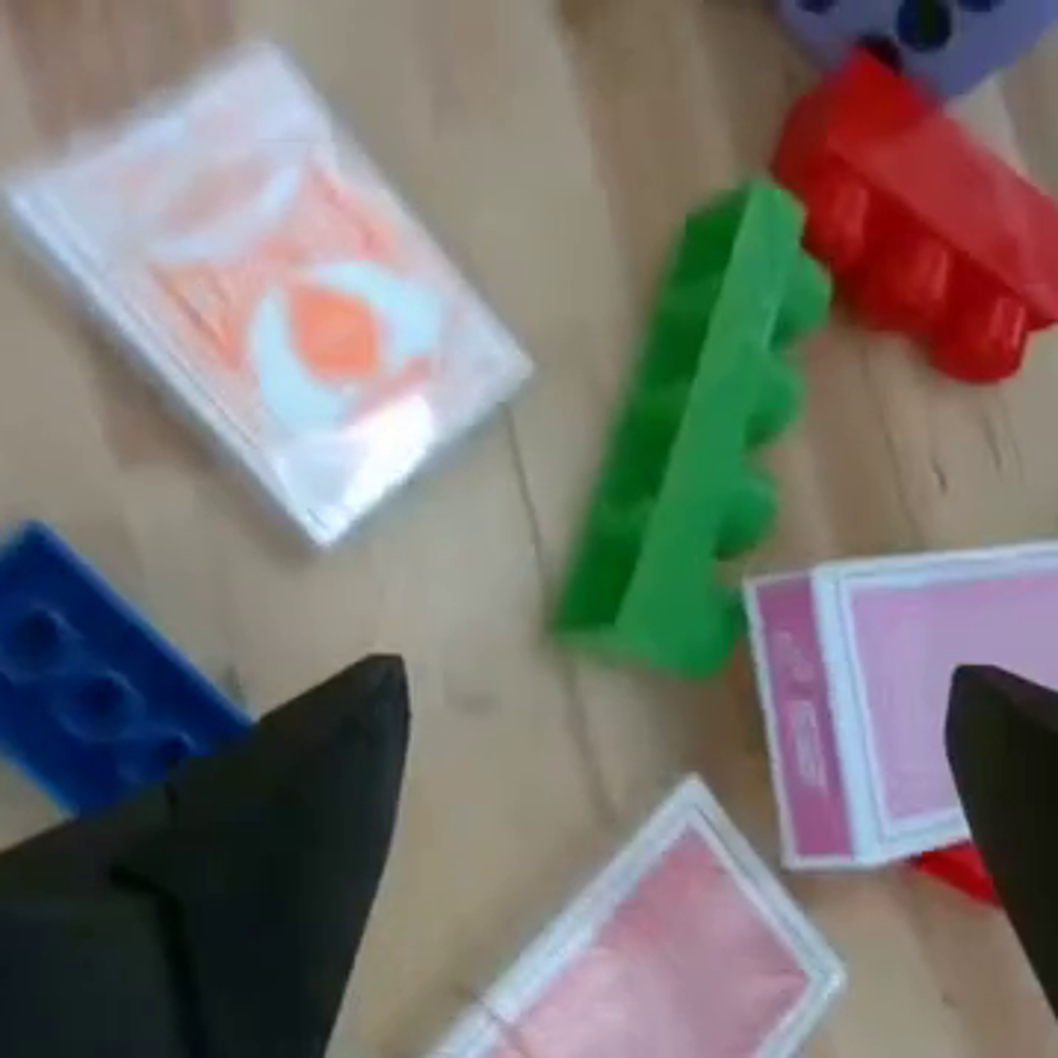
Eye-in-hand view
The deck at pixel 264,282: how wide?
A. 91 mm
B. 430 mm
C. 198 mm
A.
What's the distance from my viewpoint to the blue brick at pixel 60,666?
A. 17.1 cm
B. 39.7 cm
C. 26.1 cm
A.
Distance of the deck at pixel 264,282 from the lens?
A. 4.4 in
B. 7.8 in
B.
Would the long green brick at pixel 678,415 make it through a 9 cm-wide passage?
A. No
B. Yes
B.
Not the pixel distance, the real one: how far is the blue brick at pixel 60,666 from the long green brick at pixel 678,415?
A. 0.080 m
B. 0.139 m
B.
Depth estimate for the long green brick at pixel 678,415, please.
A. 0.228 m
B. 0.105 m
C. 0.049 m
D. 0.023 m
A.
